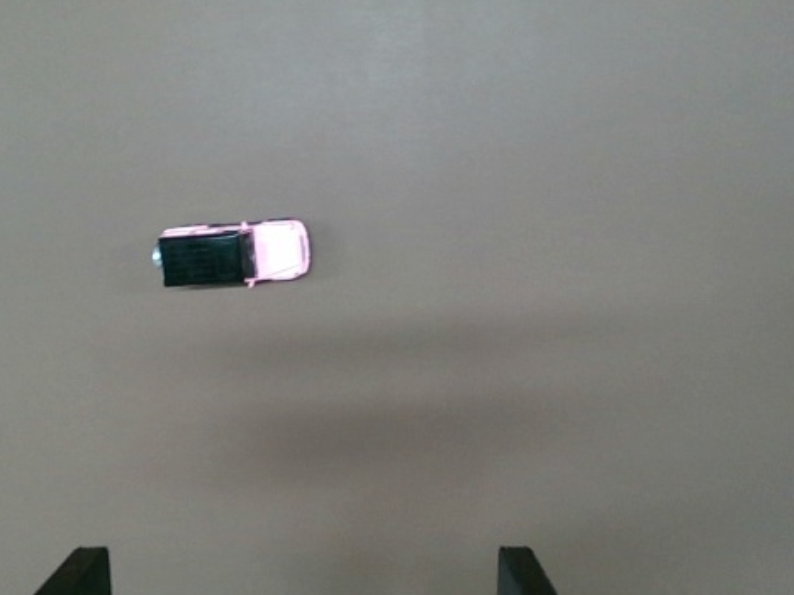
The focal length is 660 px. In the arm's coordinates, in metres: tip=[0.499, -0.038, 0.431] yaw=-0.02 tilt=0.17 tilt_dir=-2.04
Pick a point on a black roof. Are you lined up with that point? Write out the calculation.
Black roof: at (194, 258)
Going straight down, the gripper lands at: (372, 263)
Offset right in the image ~ -0.148 m
Offset up in the image ~ 0.014 m
Image right, in the arm's axes = (cos(yaw), sin(yaw)) = (cos(-0.02), sin(-0.02)) = (1.000, -0.020)
Image up, in the arm's axes = (-sin(yaw), cos(yaw)) = (0.020, 1.000)
Move = offset right * image right + offset up * image up = -0.148 * (1.000, -0.020) + 0.014 * (0.020, 1.000) = (-0.148, 0.017) m
New position = tip + move = (0.499, -0.038) + (-0.148, 0.017) = (0.351, -0.021) m
Length of the move = sqrt((-0.148)**2 + 0.017**2) = 0.149 m
Lined up (within 0.02 m)? 0.149 >= 0.02, so no
